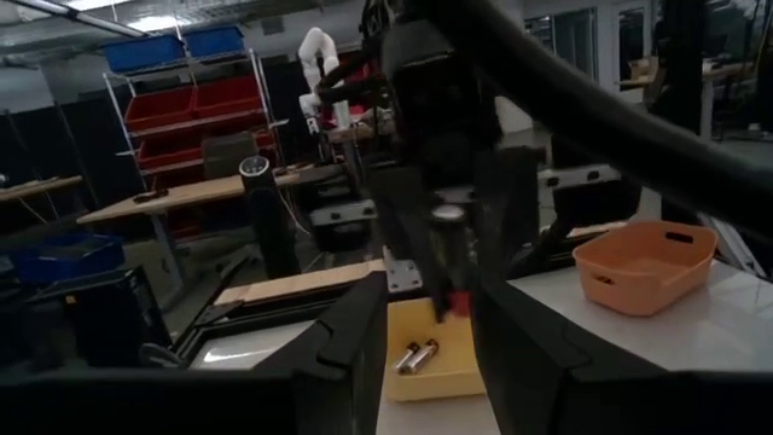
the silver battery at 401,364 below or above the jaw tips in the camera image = below
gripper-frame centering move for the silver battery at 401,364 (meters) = right 0.002; down 0.232
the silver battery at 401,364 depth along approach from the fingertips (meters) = 0.245
